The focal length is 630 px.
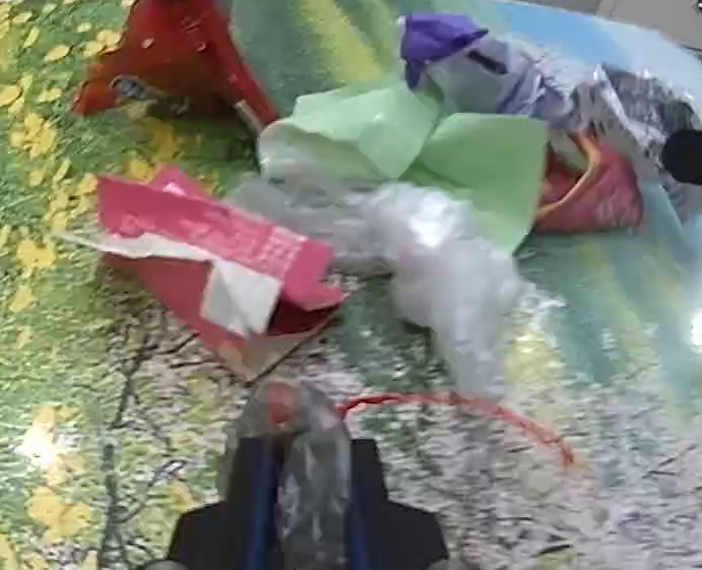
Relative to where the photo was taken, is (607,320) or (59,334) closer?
(59,334)

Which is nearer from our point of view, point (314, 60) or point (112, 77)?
point (112, 77)

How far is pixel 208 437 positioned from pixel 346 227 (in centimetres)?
7.6

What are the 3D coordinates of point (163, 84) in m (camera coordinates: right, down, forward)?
(-0.066, -0.071, 0.206)

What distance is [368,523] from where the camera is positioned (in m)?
0.092

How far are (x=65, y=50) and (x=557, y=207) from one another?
24.4 cm

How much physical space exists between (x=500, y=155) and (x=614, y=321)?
6.9 cm

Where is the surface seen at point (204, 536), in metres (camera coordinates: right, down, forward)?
(-0.022, 0.038, 0.087)

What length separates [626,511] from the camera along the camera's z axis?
0.498 feet

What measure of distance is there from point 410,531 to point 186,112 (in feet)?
0.673

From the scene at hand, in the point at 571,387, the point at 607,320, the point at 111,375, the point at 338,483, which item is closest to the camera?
the point at 338,483

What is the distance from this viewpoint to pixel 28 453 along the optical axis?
0.453ft

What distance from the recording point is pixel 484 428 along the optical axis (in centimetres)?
16.5

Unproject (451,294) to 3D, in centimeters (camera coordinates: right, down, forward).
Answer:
(2.5, 0.2, 15.5)

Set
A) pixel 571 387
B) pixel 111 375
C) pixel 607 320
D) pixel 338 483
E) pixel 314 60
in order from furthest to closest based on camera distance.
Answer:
pixel 314 60
pixel 607 320
pixel 571 387
pixel 111 375
pixel 338 483

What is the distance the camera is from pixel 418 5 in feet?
1.200

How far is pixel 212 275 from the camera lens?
0.148 m

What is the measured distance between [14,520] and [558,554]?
0.134 m

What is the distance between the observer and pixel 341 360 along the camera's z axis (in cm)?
17.4

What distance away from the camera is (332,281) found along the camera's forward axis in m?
0.193

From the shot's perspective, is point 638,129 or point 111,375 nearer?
point 111,375

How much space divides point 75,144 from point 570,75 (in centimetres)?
26.7

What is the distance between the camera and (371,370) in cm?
17.3
